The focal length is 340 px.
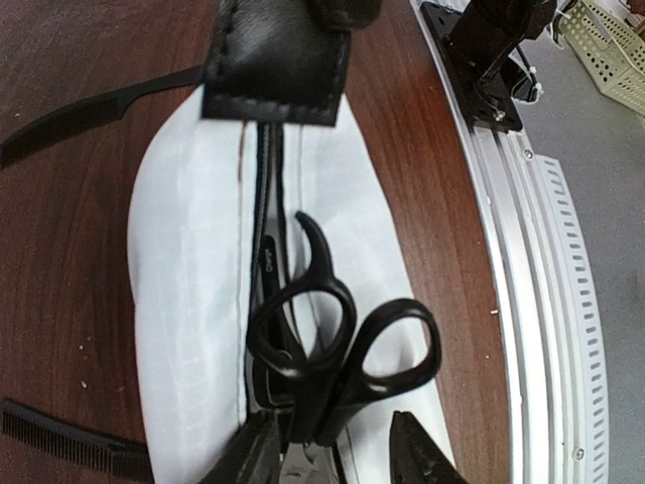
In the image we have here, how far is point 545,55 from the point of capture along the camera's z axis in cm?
37.6

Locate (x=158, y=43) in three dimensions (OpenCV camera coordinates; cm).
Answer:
(-15.2, -18.3, 23.4)

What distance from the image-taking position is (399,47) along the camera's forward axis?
294 mm

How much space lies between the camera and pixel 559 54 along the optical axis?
396mm

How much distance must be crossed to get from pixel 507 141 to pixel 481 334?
7.37 inches

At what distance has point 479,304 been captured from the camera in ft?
0.731

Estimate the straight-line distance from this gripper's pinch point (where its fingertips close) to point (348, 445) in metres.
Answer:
0.015

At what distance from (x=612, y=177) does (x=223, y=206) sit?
46.3 centimetres

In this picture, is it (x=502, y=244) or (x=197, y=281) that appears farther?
(x=502, y=244)

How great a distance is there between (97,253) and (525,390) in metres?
0.307

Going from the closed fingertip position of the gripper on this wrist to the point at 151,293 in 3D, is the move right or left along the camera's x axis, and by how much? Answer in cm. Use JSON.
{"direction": "left", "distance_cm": 3.6}

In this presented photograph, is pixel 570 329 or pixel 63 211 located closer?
pixel 63 211

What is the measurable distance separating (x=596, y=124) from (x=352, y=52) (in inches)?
14.08

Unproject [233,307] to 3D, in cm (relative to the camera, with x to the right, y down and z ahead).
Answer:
(-2.0, 1.1, 6.5)

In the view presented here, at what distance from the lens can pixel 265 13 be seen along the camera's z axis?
0.163 ft

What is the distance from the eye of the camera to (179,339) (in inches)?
2.37

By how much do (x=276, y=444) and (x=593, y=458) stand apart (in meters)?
0.304

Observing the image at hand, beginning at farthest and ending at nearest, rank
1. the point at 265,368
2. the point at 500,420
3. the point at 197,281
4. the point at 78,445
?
the point at 500,420
the point at 78,445
the point at 265,368
the point at 197,281

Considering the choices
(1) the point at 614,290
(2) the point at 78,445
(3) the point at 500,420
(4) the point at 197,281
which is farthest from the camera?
(1) the point at 614,290

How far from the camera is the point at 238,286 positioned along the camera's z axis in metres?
0.065

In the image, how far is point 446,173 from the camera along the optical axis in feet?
0.827

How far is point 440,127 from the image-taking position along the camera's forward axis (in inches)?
10.54

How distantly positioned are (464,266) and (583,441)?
0.639 feet

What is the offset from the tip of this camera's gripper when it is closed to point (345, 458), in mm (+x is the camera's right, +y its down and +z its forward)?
(3, 17, 8)

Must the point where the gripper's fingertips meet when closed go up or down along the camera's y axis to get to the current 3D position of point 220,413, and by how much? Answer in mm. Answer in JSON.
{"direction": "up", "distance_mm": 17}

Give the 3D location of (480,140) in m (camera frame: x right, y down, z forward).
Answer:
(0.133, -0.100, 0.275)
